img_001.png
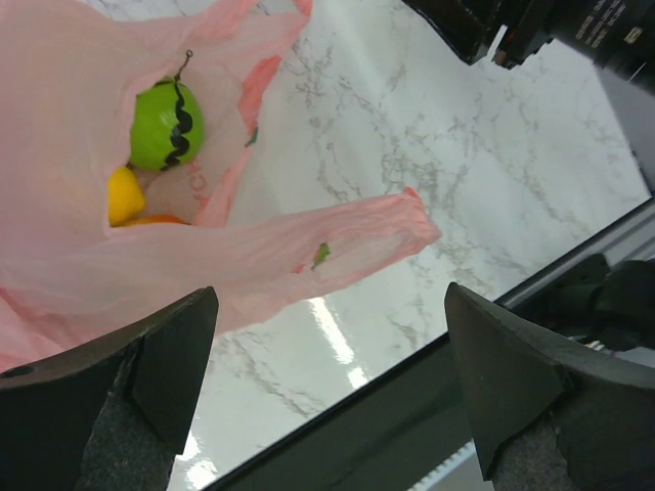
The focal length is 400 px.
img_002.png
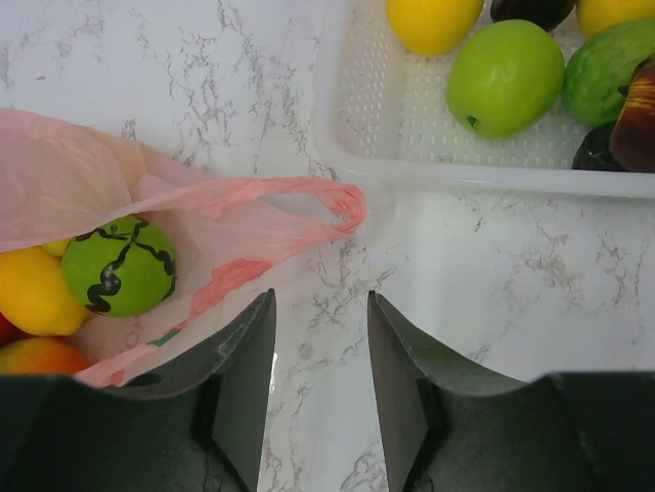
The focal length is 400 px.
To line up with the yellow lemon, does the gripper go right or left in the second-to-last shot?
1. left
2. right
1
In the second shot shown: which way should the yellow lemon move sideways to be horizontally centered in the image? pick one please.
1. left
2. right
1
